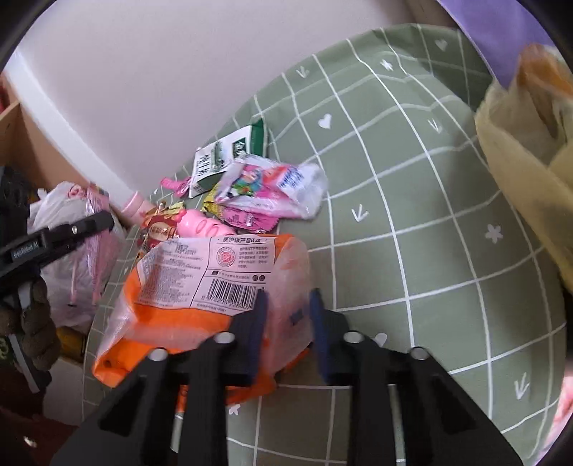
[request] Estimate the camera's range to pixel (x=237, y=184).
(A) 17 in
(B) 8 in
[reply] B
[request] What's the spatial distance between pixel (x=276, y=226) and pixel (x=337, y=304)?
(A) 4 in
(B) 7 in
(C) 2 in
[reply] A
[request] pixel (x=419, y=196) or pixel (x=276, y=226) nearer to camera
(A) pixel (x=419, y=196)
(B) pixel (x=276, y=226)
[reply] A
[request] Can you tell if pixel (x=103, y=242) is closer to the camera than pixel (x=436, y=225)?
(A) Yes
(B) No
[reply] B
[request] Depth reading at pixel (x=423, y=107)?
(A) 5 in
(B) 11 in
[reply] A
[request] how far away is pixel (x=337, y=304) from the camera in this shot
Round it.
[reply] 5 in
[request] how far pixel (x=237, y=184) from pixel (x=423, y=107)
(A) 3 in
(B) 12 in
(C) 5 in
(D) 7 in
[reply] D
